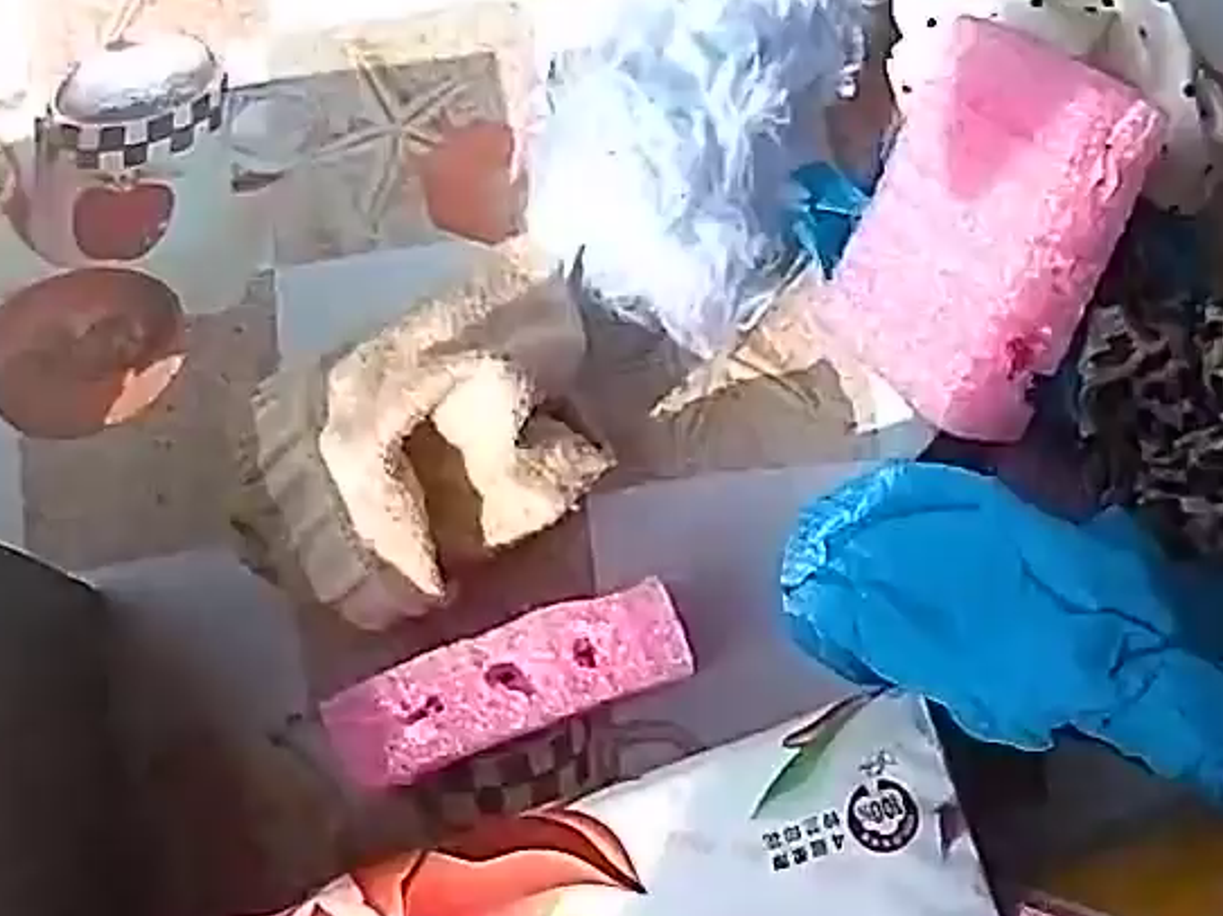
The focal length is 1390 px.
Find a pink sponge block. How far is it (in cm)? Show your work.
Location: (578, 655)
Endpoints: (332, 750), (678, 617)
Size in the image = √((678 - 332)² + (750 - 617)²) = 371 px
True size ≈ 7.0 cm
Depth = focal length × true size / size in the image = 1390 × 7.0 / 371 = 26.2 cm
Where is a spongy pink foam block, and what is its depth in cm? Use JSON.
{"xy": [1016, 165], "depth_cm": 22.7}
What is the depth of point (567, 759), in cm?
29.1
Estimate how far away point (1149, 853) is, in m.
0.245
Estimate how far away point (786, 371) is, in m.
0.308
